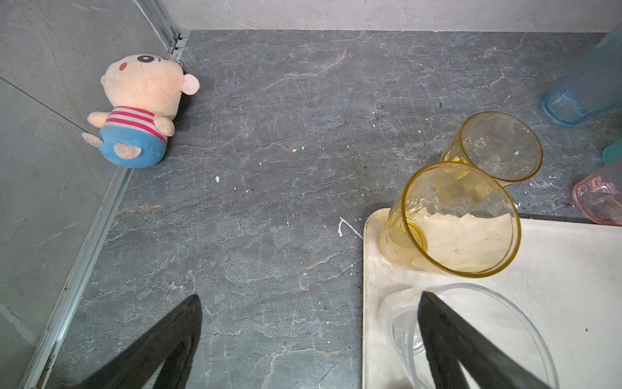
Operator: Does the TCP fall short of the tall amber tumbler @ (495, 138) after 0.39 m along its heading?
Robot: no
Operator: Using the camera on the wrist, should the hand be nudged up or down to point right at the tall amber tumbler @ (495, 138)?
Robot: up
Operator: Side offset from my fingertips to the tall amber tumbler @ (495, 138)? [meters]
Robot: right: 0.228
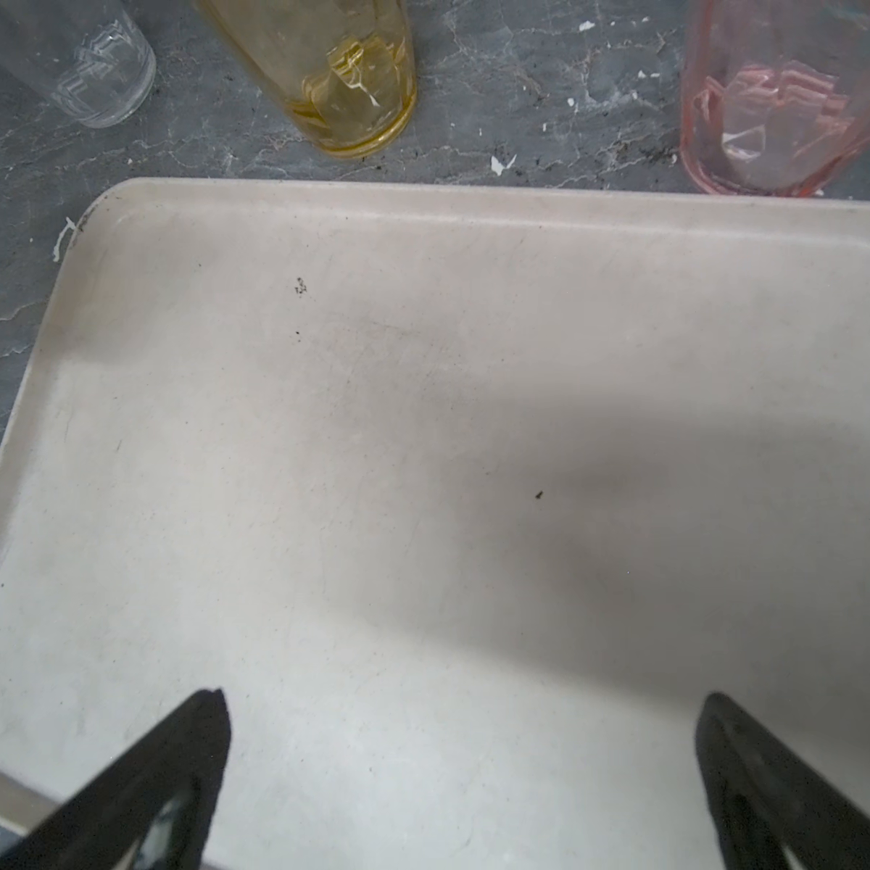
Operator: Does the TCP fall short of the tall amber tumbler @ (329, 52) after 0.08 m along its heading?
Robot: yes
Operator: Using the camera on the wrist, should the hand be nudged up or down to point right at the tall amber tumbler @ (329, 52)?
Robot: up
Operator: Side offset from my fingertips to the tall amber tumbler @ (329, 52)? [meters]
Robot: left: 0.047
